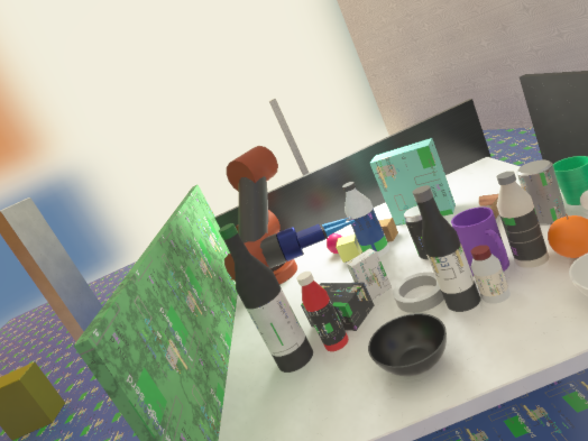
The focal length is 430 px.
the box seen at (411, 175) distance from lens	1128 mm
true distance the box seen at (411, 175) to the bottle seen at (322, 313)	506 mm
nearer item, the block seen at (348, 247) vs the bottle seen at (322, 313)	The bottle
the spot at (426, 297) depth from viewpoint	809 mm
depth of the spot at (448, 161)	1392 mm
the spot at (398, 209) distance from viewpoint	1188 mm
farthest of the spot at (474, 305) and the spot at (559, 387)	The spot at (559, 387)
